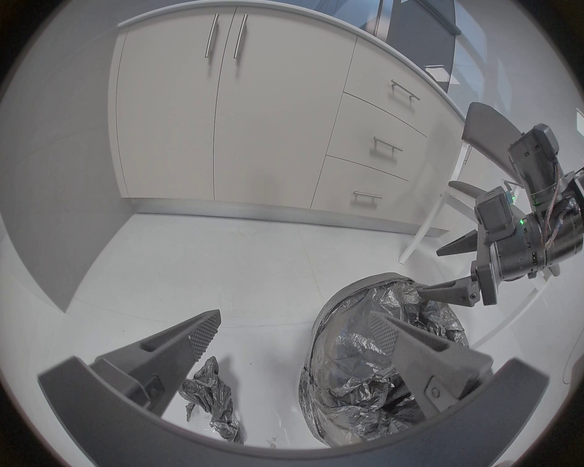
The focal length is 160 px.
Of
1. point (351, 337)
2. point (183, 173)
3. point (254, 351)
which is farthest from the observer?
point (183, 173)

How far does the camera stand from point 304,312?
40.1 centimetres

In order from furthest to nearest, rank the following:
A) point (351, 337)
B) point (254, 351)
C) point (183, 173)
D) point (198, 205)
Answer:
point (198, 205)
point (183, 173)
point (254, 351)
point (351, 337)

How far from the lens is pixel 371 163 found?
0.56 metres

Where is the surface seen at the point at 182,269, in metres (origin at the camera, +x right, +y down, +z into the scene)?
(-0.328, 0.108, 0.416)

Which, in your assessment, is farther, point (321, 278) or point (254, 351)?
point (321, 278)

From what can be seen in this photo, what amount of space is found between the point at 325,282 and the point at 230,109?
2.017 feet

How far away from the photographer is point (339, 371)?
0.10m

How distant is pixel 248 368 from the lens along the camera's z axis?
0.26 meters

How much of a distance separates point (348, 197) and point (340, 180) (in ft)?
0.30

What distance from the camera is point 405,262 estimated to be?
2.237 feet

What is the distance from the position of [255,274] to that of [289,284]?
0.11m

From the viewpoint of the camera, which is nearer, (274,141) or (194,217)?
(274,141)

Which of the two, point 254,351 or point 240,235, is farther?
point 240,235

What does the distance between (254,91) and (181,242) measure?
1.788 ft

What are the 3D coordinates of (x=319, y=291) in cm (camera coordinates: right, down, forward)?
(8.5, 17.6, 46.8)

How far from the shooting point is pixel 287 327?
360 millimetres

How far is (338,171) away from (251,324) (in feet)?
1.89

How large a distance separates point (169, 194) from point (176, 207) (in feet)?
0.33

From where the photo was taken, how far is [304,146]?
49.7cm

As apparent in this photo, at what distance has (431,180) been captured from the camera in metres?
0.65

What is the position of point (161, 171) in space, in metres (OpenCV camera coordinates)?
(-0.454, -0.218, 0.441)

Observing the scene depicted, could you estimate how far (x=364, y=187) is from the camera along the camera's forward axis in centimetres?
62.7
